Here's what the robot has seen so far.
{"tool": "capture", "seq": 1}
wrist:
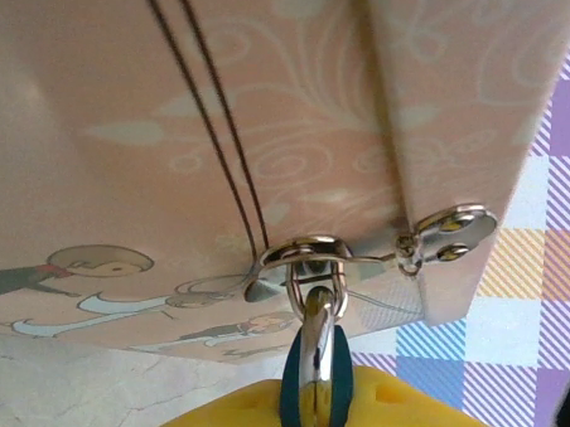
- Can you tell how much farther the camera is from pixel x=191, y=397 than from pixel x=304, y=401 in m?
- 0.199 m
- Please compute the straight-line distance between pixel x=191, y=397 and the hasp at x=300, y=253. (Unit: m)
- 0.219 m
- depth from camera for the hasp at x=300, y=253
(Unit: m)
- 0.076 m
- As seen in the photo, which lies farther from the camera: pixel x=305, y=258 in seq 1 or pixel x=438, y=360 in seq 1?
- pixel x=438, y=360 in seq 1
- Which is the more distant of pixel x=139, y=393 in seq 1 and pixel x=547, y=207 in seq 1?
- pixel x=547, y=207 in seq 1
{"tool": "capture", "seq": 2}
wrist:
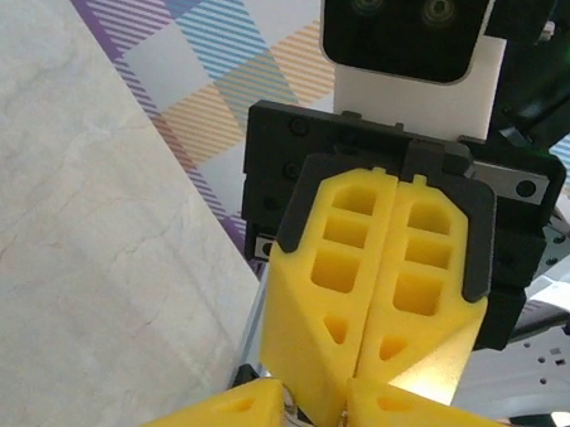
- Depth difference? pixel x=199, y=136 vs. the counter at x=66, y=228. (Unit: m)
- 0.270 m
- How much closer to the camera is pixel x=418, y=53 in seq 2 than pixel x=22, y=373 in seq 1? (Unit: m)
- 0.029 m
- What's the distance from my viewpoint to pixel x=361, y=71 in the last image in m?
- 0.152 m
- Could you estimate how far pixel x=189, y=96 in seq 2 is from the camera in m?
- 0.675 m
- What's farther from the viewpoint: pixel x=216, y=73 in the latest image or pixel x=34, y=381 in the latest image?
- pixel x=216, y=73 in the latest image
